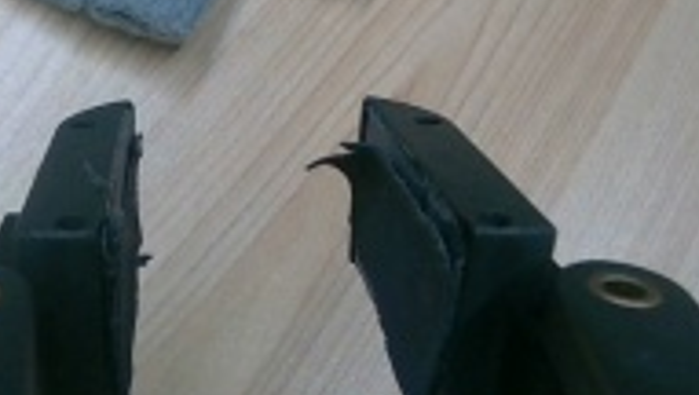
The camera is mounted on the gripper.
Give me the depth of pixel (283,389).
153 mm

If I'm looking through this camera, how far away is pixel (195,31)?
179 mm

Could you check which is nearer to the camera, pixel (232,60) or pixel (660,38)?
Pixel (232,60)

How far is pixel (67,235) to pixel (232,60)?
108 mm

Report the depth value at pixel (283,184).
169 mm

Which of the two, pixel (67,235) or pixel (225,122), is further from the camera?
Pixel (225,122)

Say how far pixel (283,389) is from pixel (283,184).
43 mm

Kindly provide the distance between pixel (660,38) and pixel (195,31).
111 mm

